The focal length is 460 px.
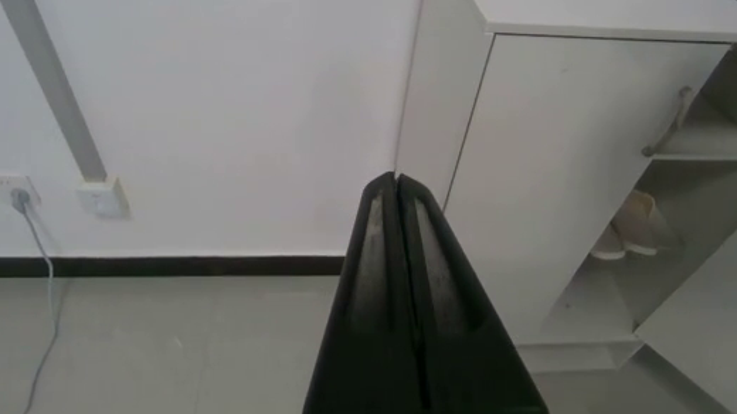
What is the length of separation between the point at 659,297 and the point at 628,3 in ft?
2.295

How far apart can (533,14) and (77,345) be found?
1140 mm

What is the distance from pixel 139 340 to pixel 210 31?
2.408ft

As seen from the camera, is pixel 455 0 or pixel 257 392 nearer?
pixel 455 0

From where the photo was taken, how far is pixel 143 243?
1.097 m

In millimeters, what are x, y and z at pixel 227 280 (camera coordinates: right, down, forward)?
(-369, 190, 1199)

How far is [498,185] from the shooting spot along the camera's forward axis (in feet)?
2.013

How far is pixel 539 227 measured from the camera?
0.698 meters

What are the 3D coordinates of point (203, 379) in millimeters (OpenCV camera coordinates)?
(-372, 386, 1025)

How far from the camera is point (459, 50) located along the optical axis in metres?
0.550

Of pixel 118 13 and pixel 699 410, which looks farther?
pixel 699 410

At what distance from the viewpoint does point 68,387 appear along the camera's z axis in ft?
3.227

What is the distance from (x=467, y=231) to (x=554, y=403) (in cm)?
65.1

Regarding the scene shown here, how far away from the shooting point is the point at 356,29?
766mm

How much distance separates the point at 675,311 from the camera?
939 millimetres

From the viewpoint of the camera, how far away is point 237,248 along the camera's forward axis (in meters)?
1.141

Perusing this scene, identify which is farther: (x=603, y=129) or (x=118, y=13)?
(x=118, y=13)
